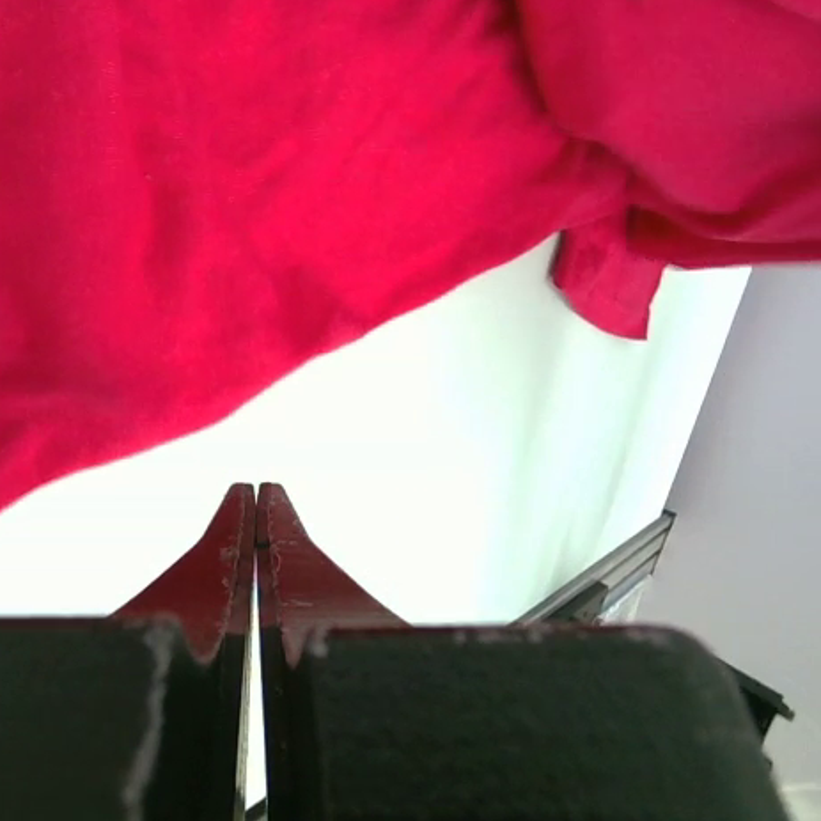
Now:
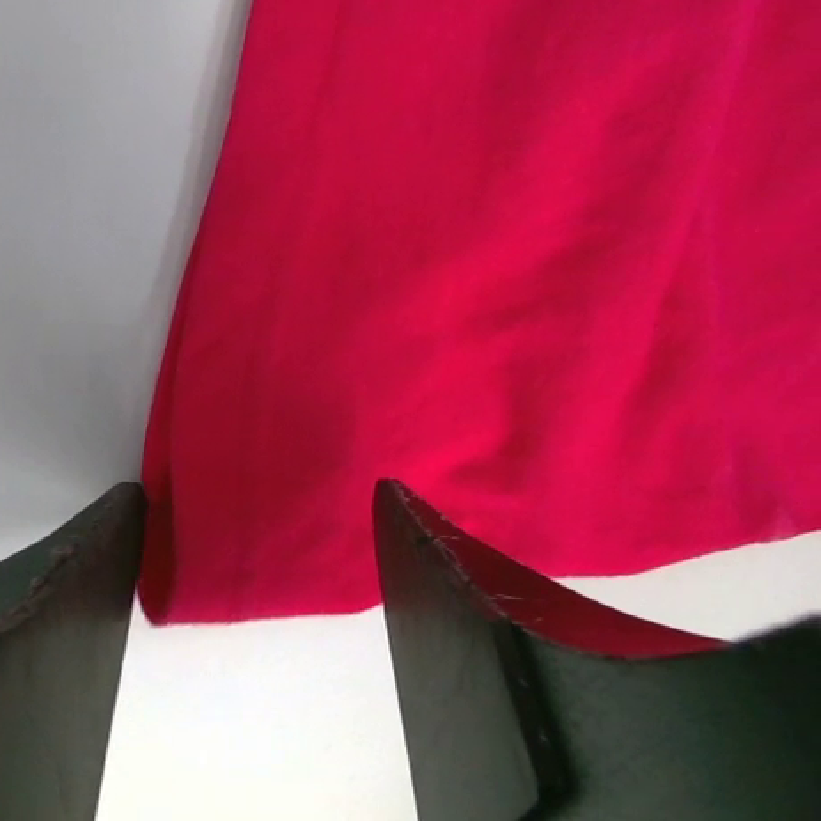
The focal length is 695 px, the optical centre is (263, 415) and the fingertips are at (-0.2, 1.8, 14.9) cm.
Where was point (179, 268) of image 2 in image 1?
out of view
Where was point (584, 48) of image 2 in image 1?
out of view
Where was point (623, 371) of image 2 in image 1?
[123, 231]
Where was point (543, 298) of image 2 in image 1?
out of view
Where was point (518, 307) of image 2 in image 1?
out of view
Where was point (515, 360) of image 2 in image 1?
out of view
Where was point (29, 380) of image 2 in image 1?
out of view
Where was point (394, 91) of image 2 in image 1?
out of view
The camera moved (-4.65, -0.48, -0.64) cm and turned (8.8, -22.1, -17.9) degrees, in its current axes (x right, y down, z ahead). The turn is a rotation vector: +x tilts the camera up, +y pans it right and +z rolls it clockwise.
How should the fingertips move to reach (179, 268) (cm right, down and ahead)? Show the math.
Match in image 1: out of view, so can't triangulate
Depth by eye ≈ 13.6 cm
Right of the camera = (x − centre x) × depth ÷ focal length = (179 − 263) × 13.6 ÷ 695 = -1.6 cm
Down from the camera = (y − centre y) × depth ÷ focal length = (268 − 415) × 13.6 ÷ 695 = -2.9 cm
Offset = (right, down, depth) − fingertips = (-1.6, -2.9, 13.6) − (-0.2, 1.8, 14.9) = (-1.4, -4.7, -1.3) cm
Between the fingers? no
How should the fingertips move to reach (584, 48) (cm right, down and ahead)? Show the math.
Match in image 1: out of view, so can't triangulate
Depth by eye ≈ 13.7 cm
Right of the camera = (x − centre x) × depth ÷ focal length = (584 − 263) × 13.7 ÷ 695 = 6.3 cm
Down from the camera = (y − centre y) × depth ÷ focal length = (48 − 415) × 13.7 ÷ 695 = -7.2 cm
Offset = (right, down, depth) − fingertips = (6.3, -7.2, 13.7) − (-0.2, 1.8, 14.9) = (6.5, -9.0, -1.2) cm
Between the fingers? no
